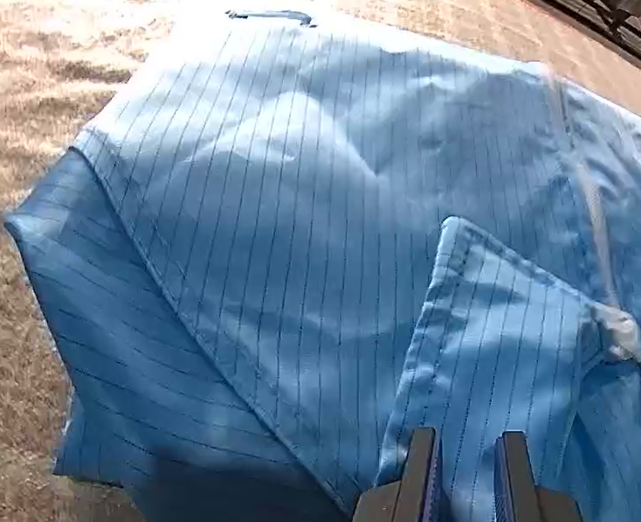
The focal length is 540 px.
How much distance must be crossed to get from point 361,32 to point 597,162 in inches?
4.43

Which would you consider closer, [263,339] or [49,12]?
[263,339]

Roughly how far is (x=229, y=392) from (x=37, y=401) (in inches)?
2.59

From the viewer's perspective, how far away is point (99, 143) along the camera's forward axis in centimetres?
14.2

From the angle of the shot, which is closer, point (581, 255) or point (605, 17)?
point (581, 255)

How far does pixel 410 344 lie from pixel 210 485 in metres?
0.063

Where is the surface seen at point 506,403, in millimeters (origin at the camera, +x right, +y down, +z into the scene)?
(46, 36, 126)

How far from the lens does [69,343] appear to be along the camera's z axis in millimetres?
115

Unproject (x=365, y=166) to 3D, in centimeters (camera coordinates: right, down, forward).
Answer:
(1.3, -3.0, 16.9)

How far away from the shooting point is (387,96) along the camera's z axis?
7.54 inches

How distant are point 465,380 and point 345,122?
96mm

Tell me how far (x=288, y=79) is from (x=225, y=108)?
0.032m

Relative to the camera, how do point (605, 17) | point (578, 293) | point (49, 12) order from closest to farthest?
point (578, 293) < point (49, 12) < point (605, 17)

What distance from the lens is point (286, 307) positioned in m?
0.138

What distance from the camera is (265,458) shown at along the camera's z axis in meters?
0.115

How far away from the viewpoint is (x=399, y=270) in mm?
150

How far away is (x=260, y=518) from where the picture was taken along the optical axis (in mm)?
114

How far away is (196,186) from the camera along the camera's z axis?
0.476ft

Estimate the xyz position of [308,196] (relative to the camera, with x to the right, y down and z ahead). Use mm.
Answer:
(-4, -18, 154)

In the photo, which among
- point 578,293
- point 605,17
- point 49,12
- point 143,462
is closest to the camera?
point 143,462

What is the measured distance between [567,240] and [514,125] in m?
0.053

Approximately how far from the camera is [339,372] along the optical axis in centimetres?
13.2
